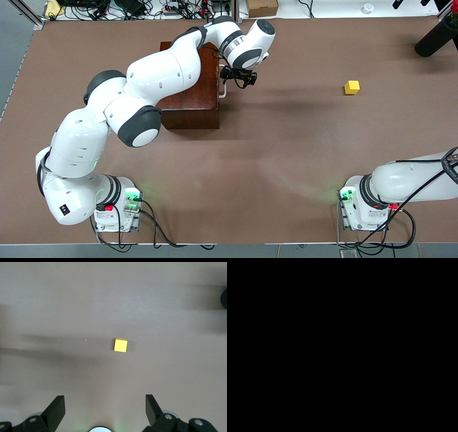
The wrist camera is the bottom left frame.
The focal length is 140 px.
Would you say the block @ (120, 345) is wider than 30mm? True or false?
True
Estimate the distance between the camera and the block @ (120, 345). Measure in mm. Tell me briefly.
568mm from the camera.
